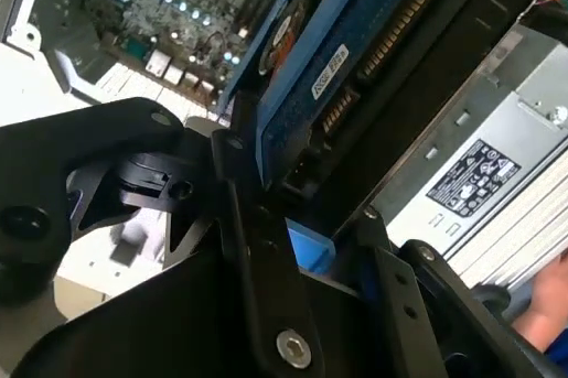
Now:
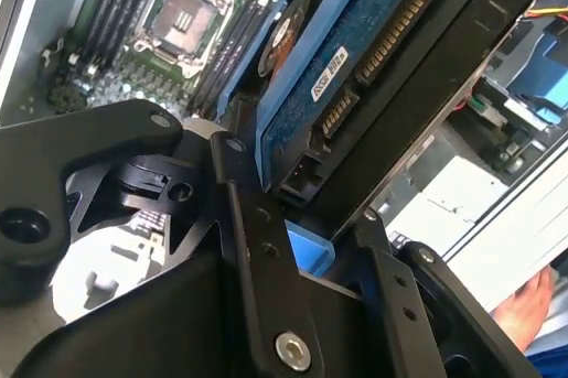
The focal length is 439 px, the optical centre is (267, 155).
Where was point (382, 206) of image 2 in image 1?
[460, 117]
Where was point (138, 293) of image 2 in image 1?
on the gripper
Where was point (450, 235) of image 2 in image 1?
[541, 145]
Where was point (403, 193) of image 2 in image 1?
[488, 97]
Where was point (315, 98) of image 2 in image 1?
moved
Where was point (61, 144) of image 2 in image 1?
on the gripper
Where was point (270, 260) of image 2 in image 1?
on the gripper
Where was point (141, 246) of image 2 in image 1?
hidden
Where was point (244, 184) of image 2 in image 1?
on the gripper
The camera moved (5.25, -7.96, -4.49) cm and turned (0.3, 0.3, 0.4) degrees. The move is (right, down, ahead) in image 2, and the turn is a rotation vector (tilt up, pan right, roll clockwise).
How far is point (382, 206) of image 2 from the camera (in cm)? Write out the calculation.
In image 1: (460, 117)
Lens distortion: small
Corrected for the turn = (460, 117) rotated by (-0.3, -0.3, -0.4) degrees = (457, 118)
Parallax in y = 118 - 206 = -88 px
Pixels from centre = 118 - 155 = -37 px
Depth = (focal length × move down - pixels from centre × move ahead) / parallax = (439 × (-7.96) - (-37) × (-4.49)) / (-88) = (-3494.44 - 166.13) / (-88) = -3660.57 / (-88) = 41.6 cm
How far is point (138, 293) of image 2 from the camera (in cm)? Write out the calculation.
In image 1: it moves with the camera, so can't triangulate
Depth ≈ 7.2 cm
